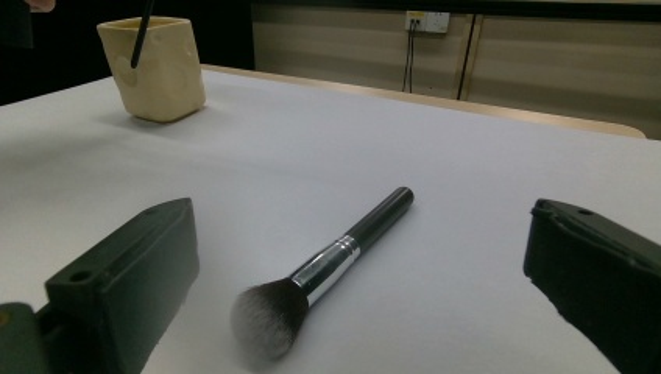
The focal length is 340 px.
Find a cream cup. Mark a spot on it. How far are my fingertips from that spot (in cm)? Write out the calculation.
Where the fingertips would meet: pixel (356, 206), depth ≈ 11.2 cm
Cream cup: pixel (159, 74), depth ≈ 38.0 cm
Forward = object depth - fingertip depth = 38.0 - 11.2 = 26.8 cm
Right of the fingertips ≈ -20.1 cm
Down from the fingertips ≈ -13.4 cm
Distance = √(forward² + right² + down²) = √(26.8² + (-20.1)² + (-13.4)²) = 36.1 cm
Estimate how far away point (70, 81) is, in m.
0.87
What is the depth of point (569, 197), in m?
0.28
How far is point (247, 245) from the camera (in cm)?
23.6
